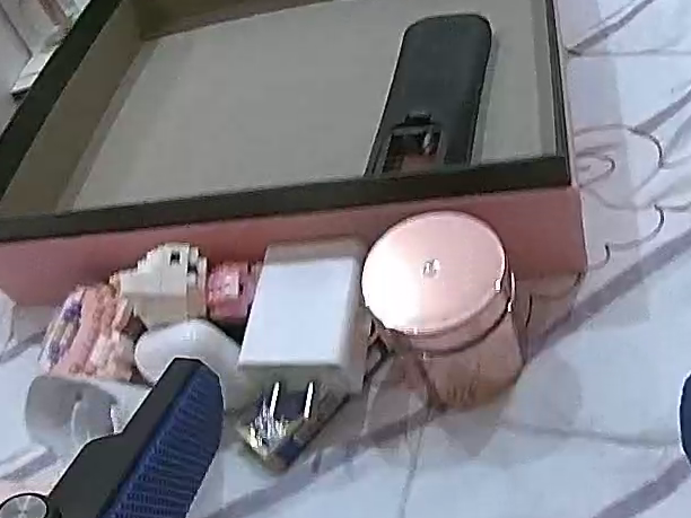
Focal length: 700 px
Can you estimate how long the rose-gold tin is, in cm? Return JSON.
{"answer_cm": 6.1}
The rose-gold tin — how wide is it in reality, in cm? Return JSON.
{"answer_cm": 3.9}
From this vantage point, how far off is the shallow dark-rimmed box at (212,101), in cm? Return JSON.
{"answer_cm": 35.6}
